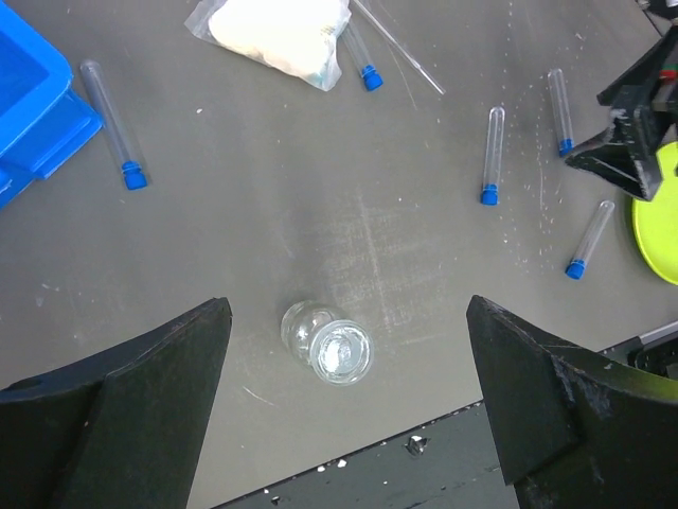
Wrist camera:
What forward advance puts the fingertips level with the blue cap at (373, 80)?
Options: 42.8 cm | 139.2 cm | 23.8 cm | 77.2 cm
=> 23.8 cm
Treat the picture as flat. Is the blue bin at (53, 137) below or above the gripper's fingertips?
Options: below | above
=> above
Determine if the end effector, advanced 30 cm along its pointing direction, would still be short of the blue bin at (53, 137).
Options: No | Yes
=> No
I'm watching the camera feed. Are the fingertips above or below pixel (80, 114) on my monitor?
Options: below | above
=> below
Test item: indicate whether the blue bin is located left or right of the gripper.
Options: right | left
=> left
